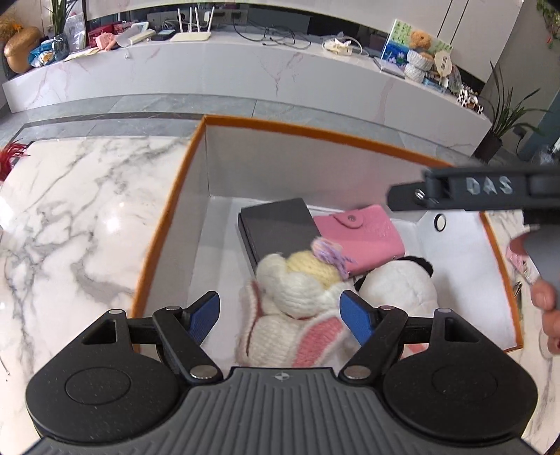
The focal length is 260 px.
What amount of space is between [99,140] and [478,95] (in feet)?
6.429

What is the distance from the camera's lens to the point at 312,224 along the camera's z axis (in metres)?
0.269

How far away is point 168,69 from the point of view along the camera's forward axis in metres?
1.042

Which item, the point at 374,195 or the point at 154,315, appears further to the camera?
the point at 374,195

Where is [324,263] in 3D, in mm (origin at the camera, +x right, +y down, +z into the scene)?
(35, 23, 202)

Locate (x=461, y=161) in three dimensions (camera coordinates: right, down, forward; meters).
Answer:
(1.112, -0.443, 1.284)

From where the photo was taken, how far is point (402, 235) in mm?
325

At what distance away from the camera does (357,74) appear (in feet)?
3.464

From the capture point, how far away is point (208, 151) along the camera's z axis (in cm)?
24.9

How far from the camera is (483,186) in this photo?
0.271ft

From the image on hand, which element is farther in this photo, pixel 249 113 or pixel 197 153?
pixel 249 113

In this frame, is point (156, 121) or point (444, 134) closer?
point (156, 121)

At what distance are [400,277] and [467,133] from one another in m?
1.571

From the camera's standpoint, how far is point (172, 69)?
104.4 centimetres

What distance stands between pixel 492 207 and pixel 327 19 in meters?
1.502

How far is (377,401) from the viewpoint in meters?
0.048

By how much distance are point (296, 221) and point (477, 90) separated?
1811 mm

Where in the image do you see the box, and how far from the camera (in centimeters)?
[314,133], 23.1 centimeters
